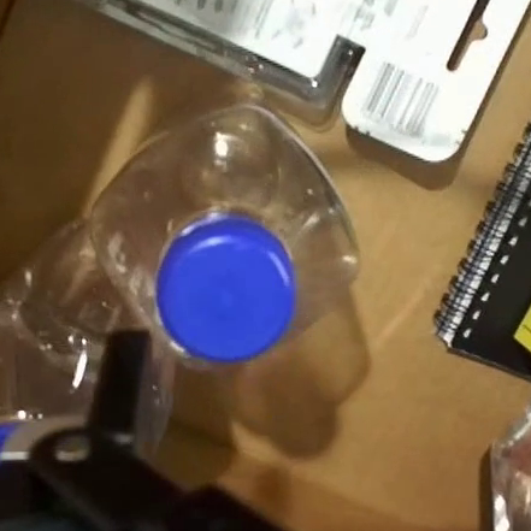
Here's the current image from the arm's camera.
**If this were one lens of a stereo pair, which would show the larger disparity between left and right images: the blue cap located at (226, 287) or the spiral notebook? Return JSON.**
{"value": "the blue cap"}

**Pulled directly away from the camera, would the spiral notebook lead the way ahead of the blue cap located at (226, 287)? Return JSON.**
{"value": "yes"}

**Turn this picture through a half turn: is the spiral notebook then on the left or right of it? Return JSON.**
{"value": "left"}

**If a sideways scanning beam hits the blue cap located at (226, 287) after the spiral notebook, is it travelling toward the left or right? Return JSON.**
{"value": "left"}

